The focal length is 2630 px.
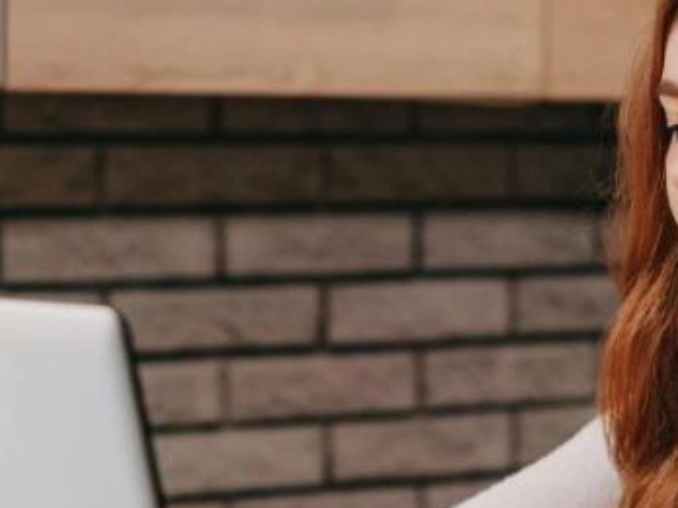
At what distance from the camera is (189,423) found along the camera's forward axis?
286cm

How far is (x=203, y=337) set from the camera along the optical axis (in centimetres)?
287

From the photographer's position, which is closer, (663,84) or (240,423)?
(663,84)

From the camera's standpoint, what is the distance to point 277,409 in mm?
2919

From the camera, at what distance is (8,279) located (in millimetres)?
2767

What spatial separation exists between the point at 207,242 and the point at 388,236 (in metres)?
0.23

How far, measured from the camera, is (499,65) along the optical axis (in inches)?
98.7

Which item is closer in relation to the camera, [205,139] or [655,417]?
[655,417]

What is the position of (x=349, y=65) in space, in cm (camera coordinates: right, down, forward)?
(1, -17, 244)

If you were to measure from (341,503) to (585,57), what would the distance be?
2.20 feet

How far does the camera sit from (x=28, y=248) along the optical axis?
9.11ft

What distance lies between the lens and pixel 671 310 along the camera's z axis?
6.03 ft

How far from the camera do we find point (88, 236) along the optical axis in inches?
111

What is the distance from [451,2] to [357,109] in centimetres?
50

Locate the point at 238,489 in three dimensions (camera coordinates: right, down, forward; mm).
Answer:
(-110, 259, 2890)

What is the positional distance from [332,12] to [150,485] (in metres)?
1.28

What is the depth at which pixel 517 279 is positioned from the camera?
3075 mm

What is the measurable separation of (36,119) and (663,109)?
115cm

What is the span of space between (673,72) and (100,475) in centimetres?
60

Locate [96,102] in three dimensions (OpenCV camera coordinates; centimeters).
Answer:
(-26, -16, 281)
